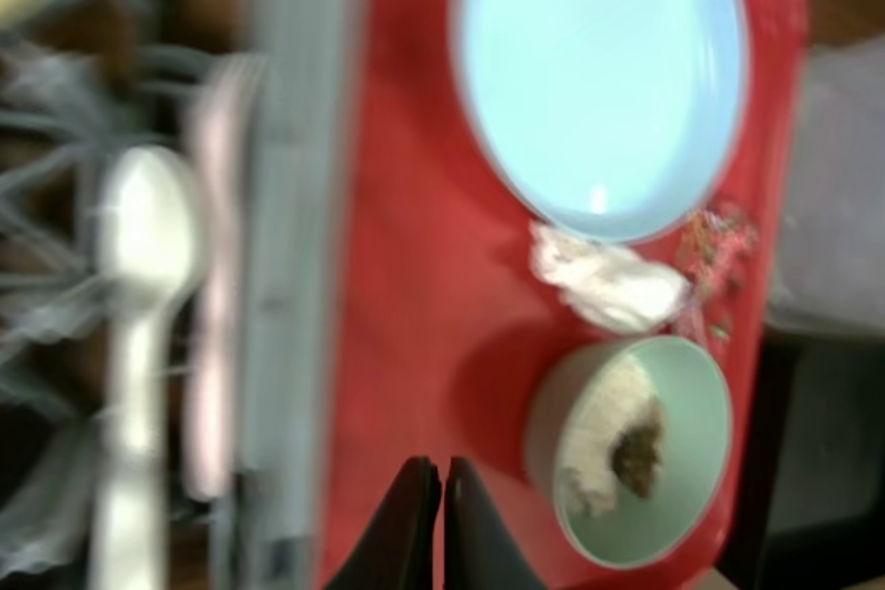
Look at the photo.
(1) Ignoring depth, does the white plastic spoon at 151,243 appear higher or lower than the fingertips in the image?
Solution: higher
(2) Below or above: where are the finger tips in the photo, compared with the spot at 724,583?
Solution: above
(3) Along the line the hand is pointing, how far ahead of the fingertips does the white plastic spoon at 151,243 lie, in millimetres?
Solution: 91mm
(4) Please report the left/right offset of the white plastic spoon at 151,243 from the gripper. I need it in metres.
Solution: left by 0.094m
